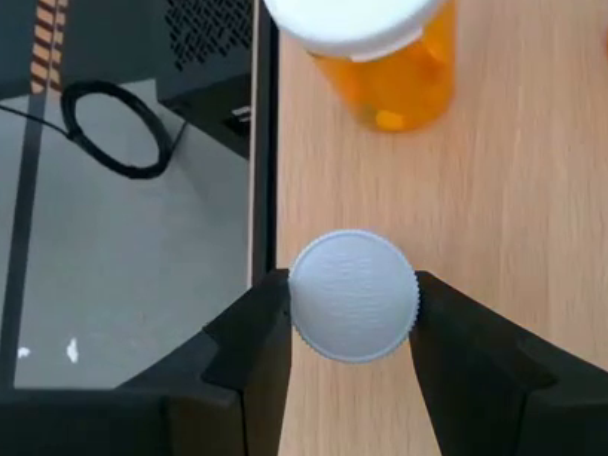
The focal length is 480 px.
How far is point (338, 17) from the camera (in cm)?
10.1
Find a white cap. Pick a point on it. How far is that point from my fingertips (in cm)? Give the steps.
Where the fingertips would meet: at (349, 300), depth ≈ 11.0 cm
White cap: at (354, 287), depth ≈ 9.3 cm
Forward = object depth - fingertip depth = 9.3 - 11.0 = -1.7 cm
Right of the fingertips ≈ 0.0 cm
Down from the fingertips ≈ -0.5 cm
Distance = √(forward² + right² + down²) = √((-1.7)² + 0.0² + (-0.5)²) = 1.8 cm
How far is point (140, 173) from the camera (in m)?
1.142
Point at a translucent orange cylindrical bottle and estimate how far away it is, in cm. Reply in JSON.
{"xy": [361, 0], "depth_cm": 10.0}
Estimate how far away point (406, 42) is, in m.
0.105
